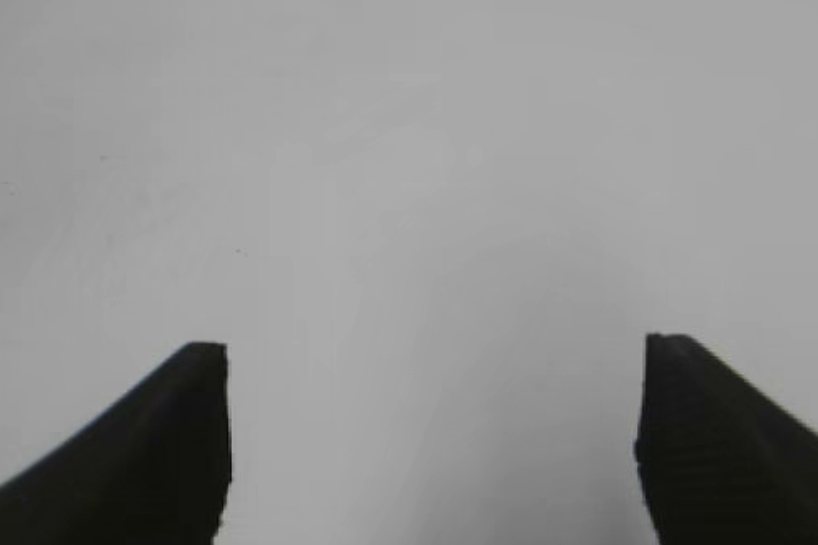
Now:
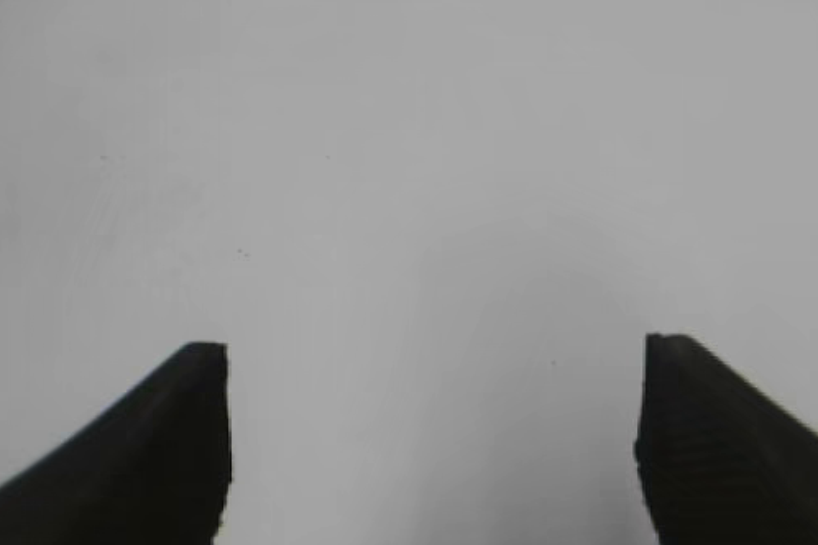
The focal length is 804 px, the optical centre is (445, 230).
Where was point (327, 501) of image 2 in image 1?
[327, 501]
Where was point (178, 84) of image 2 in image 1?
[177, 84]
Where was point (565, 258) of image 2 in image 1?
[565, 259]
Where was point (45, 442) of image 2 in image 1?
[44, 442]
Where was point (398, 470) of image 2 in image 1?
[398, 470]
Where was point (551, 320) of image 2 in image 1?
[550, 321]
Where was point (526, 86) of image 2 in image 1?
[525, 87]
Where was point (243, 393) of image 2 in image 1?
[243, 393]
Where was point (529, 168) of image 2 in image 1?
[529, 169]
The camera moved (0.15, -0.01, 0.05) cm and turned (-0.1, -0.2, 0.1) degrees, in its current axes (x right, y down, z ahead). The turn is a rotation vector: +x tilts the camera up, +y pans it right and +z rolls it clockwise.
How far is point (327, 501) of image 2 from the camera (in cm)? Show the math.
Match in image 1: (327, 501)
Lens distortion: small
Without the rotation = (327, 501) rotated by (0.1, 0.2, -0.1) degrees = (330, 500)
Disparity in x = 330 - 327 = 3 px, too small to triangulate
Estimated depth ≈ 33.2 cm
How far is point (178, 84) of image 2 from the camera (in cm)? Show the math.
Match in image 1: (177, 84)
Lens distortion: small
Without the rotation = (177, 84) rotated by (0.1, 0.2, -0.1) degrees = (180, 83)
Disparity in x = 180 - 178 = 2 px, too small to triangulate
Estimated depth ≈ 47.8 cm
